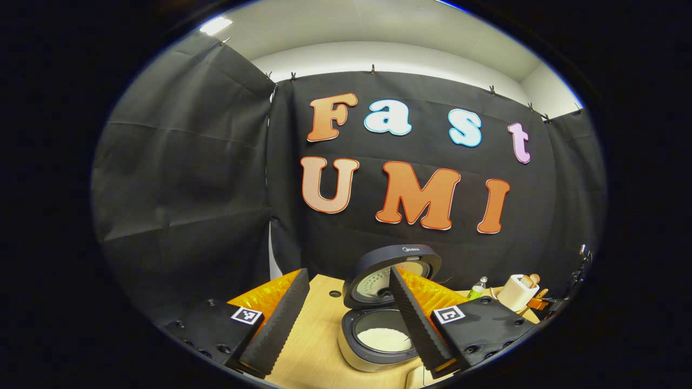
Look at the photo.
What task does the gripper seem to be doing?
Opening or closing a rice cooker
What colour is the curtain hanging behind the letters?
The curtain is black.
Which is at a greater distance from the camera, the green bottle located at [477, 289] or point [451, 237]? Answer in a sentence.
My answer is point [451, 237].
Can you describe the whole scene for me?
A fisheye view shows two gripper fingers with orange parts and black-and-white markers reaching over a wooden table. Between them is an open rice cooker with something pale inside, and a few small items sit on the right side of the table. Behind it all, large colourful letters are fixed to a dark cloth backdrop.
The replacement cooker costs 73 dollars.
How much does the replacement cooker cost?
73 dollars
